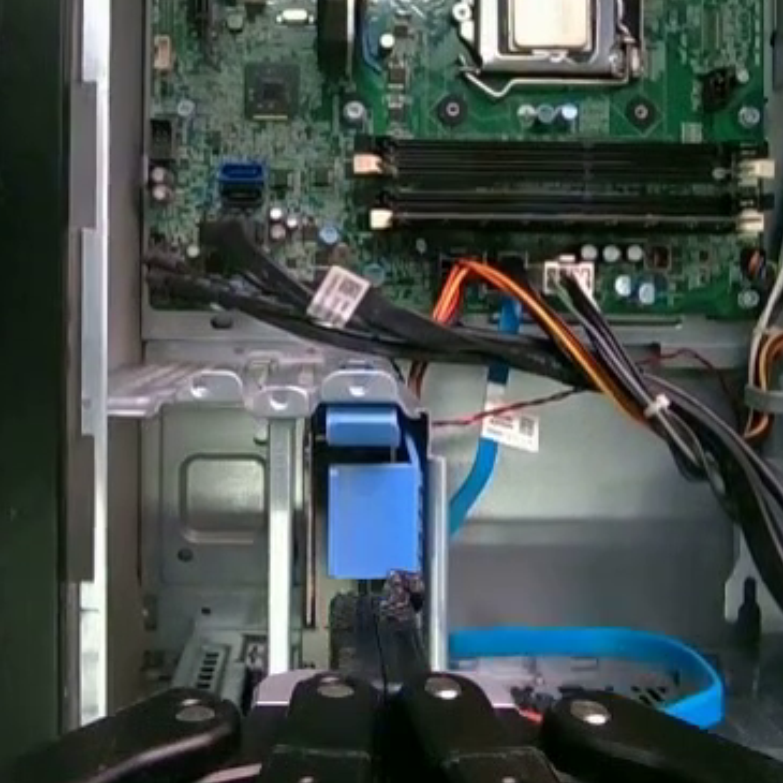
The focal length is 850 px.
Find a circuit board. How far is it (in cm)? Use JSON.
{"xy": [333, 52], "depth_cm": 27.8}
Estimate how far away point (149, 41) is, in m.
0.336
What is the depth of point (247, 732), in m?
0.111
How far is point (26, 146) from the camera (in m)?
0.177
